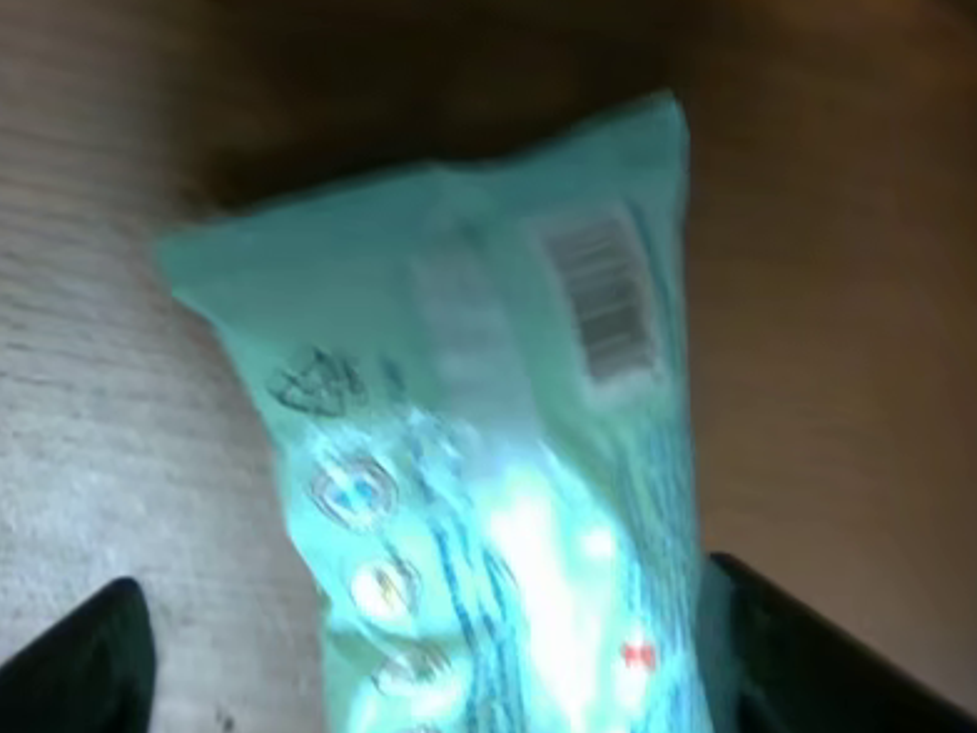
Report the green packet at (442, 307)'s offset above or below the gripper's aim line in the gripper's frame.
30 millimeters up
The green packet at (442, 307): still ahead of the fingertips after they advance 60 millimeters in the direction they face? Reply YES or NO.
NO
